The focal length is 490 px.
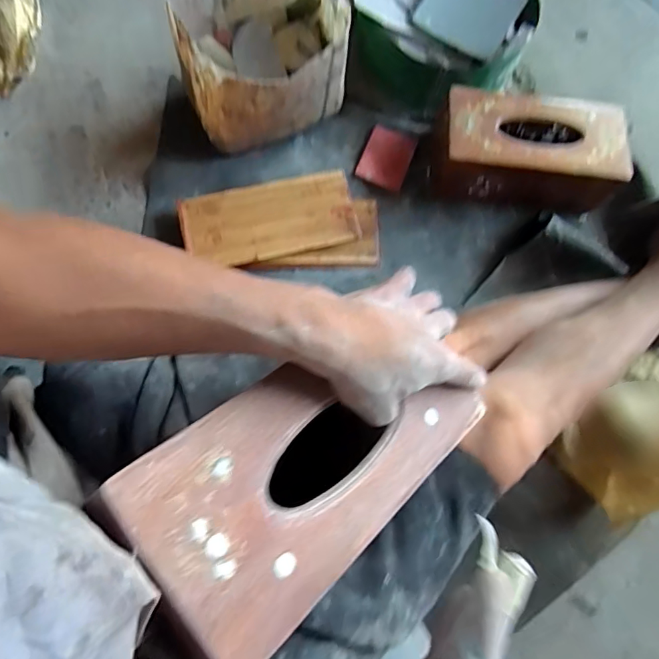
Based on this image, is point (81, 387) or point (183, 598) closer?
point (183, 598)

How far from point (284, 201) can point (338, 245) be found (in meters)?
0.10

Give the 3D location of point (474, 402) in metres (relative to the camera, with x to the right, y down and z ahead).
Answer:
(0.114, 0.058, 0.390)

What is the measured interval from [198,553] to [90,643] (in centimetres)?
8.7

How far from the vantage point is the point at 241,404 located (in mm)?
291

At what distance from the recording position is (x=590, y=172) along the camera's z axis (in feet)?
2.27

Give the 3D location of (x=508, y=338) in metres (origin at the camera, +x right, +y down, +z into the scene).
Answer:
(0.199, 0.011, 0.551)

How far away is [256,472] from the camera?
27.9 centimetres

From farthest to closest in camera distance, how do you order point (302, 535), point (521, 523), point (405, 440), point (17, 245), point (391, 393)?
point (521, 523), point (405, 440), point (391, 393), point (302, 535), point (17, 245)

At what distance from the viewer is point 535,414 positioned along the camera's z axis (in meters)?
0.45

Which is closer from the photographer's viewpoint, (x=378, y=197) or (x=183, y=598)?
(x=183, y=598)

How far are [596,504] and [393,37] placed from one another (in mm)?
720

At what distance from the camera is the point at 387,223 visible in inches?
29.54

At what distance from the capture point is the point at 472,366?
0.37 m

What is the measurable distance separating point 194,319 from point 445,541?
27.6 cm

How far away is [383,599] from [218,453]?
0.19 metres

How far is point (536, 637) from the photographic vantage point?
617 millimetres

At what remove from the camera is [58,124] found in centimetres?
76.5

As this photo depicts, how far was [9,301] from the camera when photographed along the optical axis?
236 mm

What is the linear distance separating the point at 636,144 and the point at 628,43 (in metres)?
0.19

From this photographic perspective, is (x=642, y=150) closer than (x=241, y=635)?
No

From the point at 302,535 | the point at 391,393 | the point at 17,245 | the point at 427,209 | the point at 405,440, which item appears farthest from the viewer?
the point at 427,209

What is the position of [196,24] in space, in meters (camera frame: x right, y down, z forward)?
(-0.197, -0.450, 0.727)
